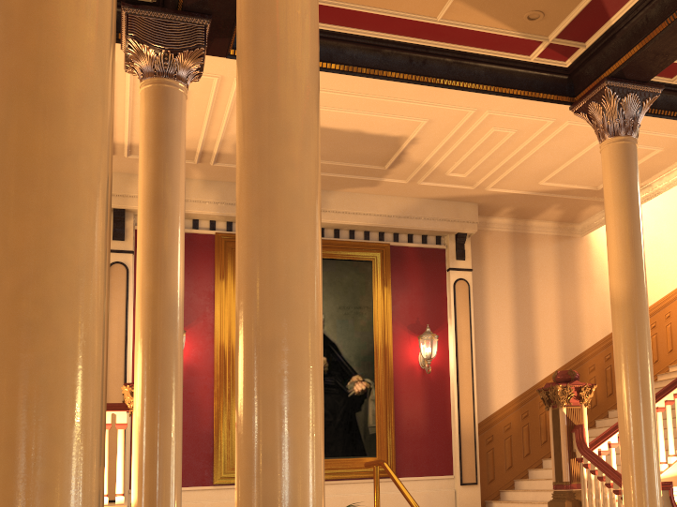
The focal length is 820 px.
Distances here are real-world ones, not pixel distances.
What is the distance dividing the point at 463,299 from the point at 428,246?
3.22 ft

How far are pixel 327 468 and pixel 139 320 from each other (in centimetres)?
555

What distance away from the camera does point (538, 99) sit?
8.25 metres

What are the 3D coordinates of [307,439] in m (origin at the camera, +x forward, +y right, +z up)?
(3.12, -0.11, -0.72)

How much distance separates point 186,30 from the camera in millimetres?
6811

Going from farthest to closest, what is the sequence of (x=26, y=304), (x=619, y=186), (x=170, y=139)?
(x=619, y=186) → (x=170, y=139) → (x=26, y=304)

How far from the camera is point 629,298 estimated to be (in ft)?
24.3

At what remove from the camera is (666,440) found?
9734 mm

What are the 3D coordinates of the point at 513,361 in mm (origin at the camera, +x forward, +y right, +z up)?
(12578, 2783, -1685)

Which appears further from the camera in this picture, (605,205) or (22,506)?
(605,205)

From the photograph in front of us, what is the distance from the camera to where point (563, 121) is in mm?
9691

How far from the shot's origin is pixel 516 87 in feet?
26.8

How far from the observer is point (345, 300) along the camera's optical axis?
1188cm

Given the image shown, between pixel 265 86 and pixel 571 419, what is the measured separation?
6071mm

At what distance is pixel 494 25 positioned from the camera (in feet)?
24.7

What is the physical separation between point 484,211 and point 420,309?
193cm

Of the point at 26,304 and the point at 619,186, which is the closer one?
the point at 26,304

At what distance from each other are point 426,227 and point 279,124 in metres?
8.83

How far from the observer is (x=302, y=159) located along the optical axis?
342 cm

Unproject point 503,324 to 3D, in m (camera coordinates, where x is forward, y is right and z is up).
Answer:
(12.70, 2.62, -1.11)

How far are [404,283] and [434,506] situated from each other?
10.9ft

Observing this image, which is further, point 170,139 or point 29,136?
point 170,139

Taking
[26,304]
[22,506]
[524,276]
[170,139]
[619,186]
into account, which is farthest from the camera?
[524,276]
